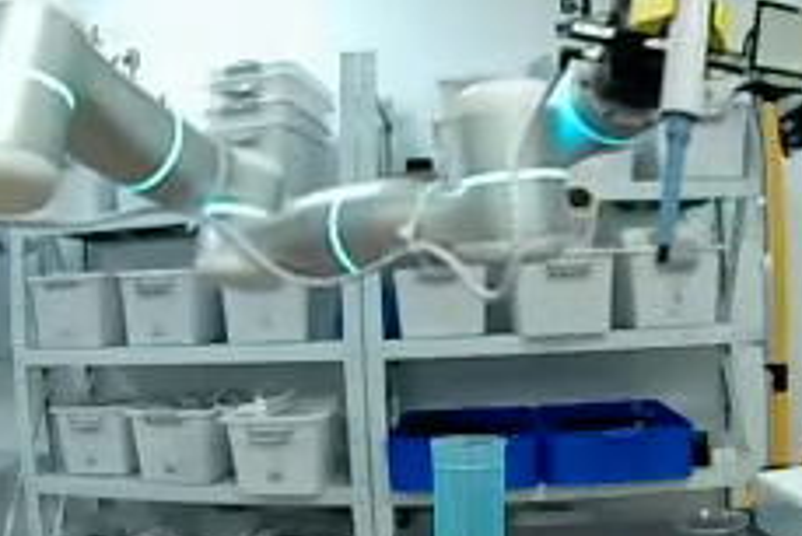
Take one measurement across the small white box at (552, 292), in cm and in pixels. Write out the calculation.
Actual span ≈ 25.5 cm
Endpoints: (516, 292), (611, 292)
Span in pixels = 611 - 516 = 95 px
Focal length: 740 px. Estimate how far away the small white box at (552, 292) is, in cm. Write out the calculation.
Depth = focal length · actual span / span in pixels = 740 · 25.5 / 95 = 198.6 cm
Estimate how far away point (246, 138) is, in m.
2.06
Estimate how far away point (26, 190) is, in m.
0.51
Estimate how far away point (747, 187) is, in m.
2.02
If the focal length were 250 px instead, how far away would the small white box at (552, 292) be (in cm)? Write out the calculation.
Depth = focal length · actual span / span in pixels = 250 · 25.5 / 95 = 67.1 cm
